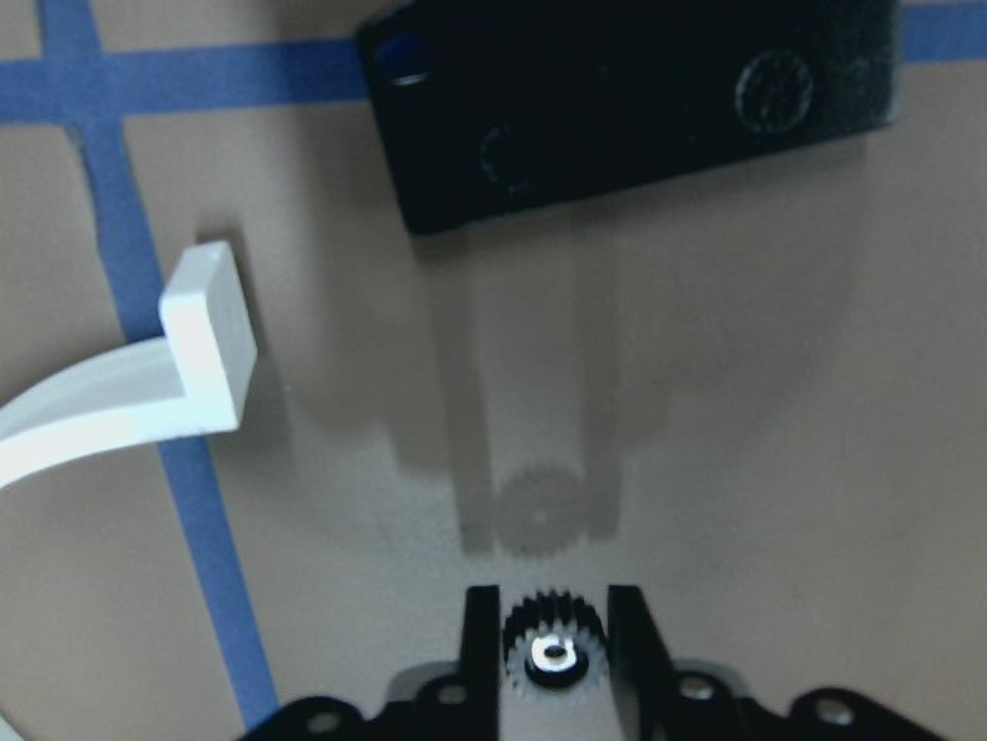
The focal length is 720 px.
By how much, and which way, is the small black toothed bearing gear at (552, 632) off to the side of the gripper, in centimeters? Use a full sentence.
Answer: In the left-right direction, the small black toothed bearing gear at (552, 632) is displaced from the claw by 0.1 cm left.
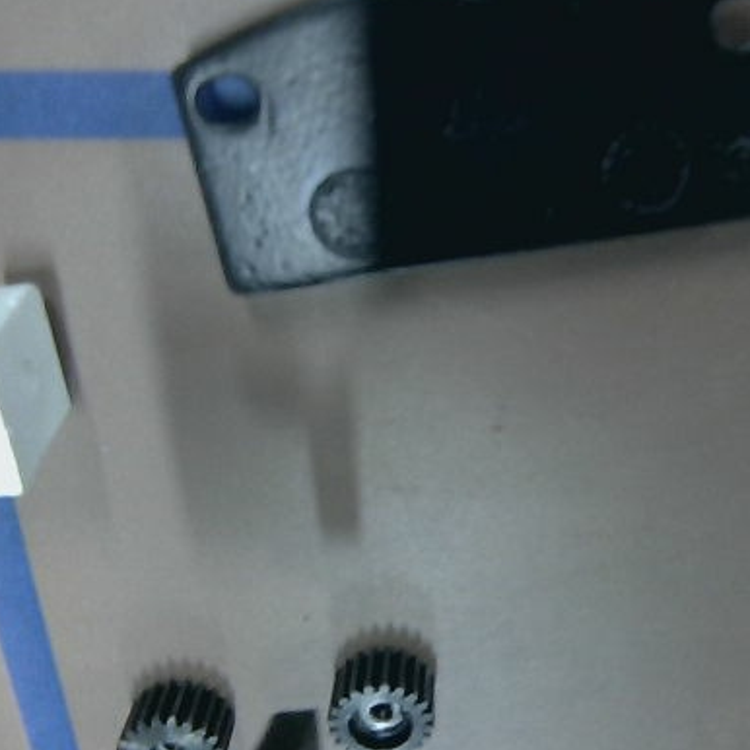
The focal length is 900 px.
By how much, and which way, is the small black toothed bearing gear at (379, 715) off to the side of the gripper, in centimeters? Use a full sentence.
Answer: In the left-right direction, the small black toothed bearing gear at (379, 715) is displaced from the claw by 3.6 cm left.
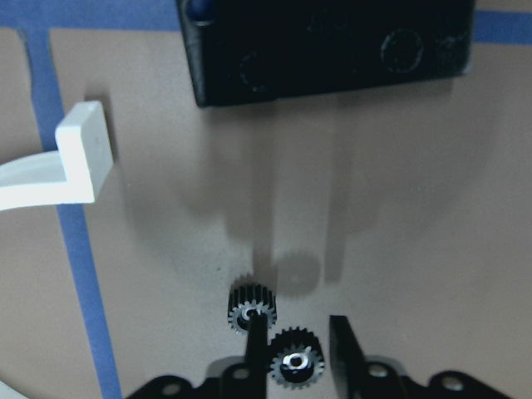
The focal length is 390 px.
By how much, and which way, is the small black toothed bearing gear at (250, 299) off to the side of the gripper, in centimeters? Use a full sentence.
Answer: In the left-right direction, the small black toothed bearing gear at (250, 299) is displaced from the claw by 2.0 cm left.
